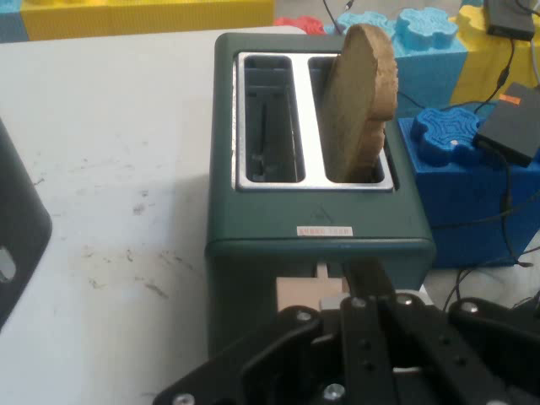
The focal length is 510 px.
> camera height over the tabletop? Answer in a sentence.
It's 37.0 centimetres up.
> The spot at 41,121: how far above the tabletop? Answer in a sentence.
Its height is 0.0 centimetres.
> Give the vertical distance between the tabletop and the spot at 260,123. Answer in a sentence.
It's 9.6 centimetres up.
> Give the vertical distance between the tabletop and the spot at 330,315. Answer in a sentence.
Its height is 24.0 centimetres.
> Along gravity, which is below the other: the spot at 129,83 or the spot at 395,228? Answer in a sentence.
The spot at 129,83 is lower.
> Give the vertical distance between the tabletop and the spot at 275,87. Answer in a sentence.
It's 13.1 centimetres up.
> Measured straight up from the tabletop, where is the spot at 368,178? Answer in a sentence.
Its height is 14.4 centimetres.
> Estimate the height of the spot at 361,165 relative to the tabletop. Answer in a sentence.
It's 15.3 centimetres up.
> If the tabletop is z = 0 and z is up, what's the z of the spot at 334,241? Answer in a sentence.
It's 15.6 centimetres up.
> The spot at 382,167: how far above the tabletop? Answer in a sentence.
It's 15.7 centimetres up.
